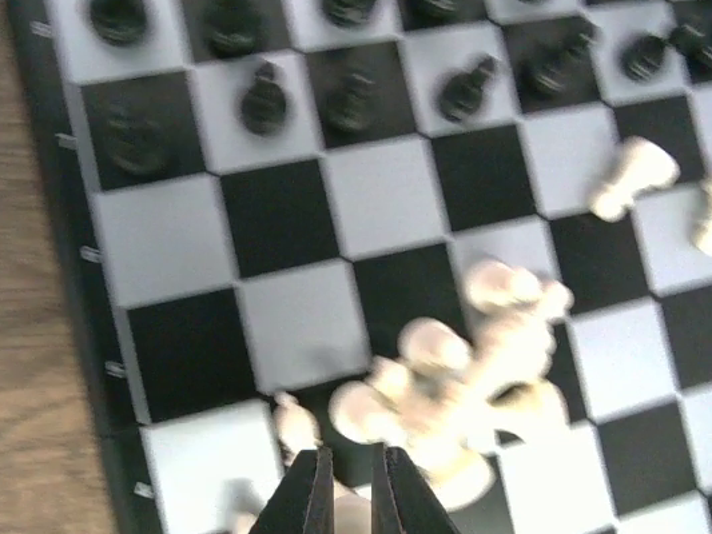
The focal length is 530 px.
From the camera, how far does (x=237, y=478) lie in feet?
0.46

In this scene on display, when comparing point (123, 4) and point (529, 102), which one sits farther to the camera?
point (529, 102)

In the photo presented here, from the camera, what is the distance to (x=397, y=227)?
15.5cm

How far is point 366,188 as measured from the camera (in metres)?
0.15

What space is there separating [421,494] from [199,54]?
0.13 metres

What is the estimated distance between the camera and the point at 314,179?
0.501ft

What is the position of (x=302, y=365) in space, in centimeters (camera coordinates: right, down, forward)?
(-1.5, 2.8, 14.7)

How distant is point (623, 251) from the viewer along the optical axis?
0.17 m

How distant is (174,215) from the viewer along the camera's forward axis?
145mm

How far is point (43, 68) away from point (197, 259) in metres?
0.07

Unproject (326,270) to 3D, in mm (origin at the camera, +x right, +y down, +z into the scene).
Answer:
(-8, 1, 151)

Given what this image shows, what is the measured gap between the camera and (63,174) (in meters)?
0.14

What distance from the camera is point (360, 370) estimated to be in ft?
0.49

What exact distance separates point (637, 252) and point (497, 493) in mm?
88

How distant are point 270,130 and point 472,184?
6.2cm

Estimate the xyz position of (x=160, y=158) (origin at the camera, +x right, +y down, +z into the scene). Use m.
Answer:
(-0.053, -0.030, 0.143)

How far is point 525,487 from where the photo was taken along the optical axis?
154 mm

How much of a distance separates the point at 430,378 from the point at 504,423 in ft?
0.08

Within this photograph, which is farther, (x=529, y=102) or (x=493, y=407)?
(x=529, y=102)

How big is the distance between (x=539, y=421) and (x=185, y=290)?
10.2 cm

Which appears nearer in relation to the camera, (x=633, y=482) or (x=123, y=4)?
(x=123, y=4)
